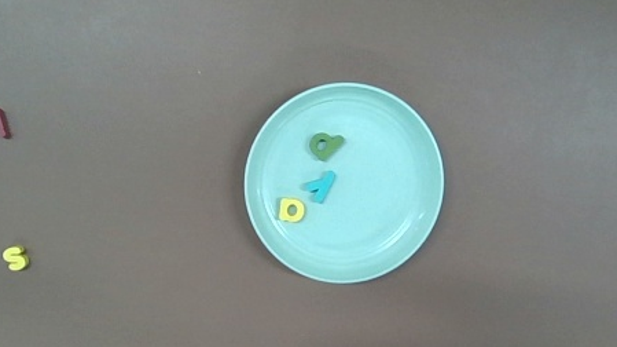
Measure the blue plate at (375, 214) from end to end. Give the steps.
Real size ≈ 20.0 cm
Edge pixels: (344, 83), (344, 282)
Size in pixels = 282 - 83 = 199 px
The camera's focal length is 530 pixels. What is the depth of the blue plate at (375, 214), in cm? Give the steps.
Depth = focal length × real size / size in pixels = 530 × 20.0 / 199 = 53.3 cm
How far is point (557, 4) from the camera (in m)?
0.52
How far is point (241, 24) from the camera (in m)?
0.51
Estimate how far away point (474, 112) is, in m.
0.54
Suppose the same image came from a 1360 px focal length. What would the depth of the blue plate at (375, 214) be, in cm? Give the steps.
Depth = focal length × real size / size in pixels = 1360 × 20.0 / 199 = 136.7 cm
